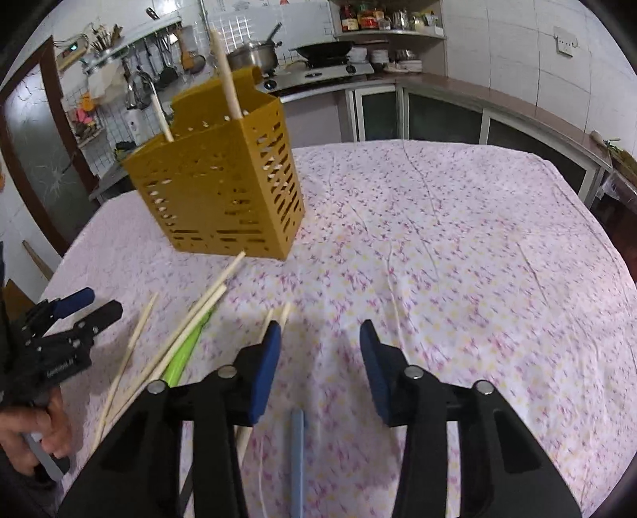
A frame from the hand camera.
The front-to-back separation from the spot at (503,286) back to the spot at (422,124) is 0.902m.
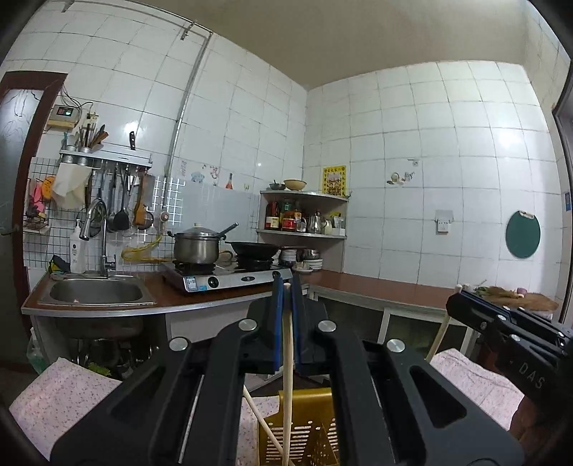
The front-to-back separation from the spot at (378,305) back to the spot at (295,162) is 1.087m.
